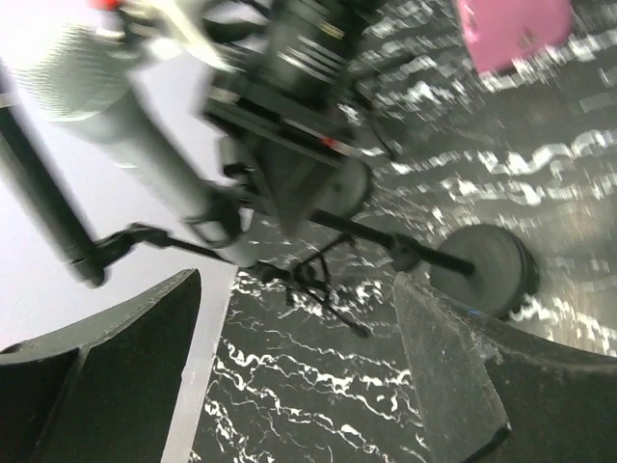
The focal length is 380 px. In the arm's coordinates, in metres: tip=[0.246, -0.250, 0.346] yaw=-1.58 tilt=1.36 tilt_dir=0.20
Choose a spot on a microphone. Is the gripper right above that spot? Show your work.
Microphone: pixel (78, 82)
Going straight down, the gripper lands at: (528, 349)
Error right in the image: about -0.067 m
Error up in the image: about 0.090 m
Image right, in the arm's axes = (cos(yaw), sin(yaw)) = (cos(-1.58), sin(-1.58)) = (-0.009, -1.000)
Image up, in the arm's axes = (-sin(yaw), cos(yaw)) = (1.000, -0.009)
Move = error right * image right + error up * image up = -0.067 * (-0.009, -1.000) + 0.090 * (1.000, -0.009) = (0.091, 0.066) m
Goal = tip + move = (0.246, -0.250) + (0.091, 0.066) = (0.337, -0.184) m
Length of the move = sqrt(0.091^2 + 0.066^2) = 0.112 m
Lined up (within 0.02 m)? 0.112 >= 0.02, so no
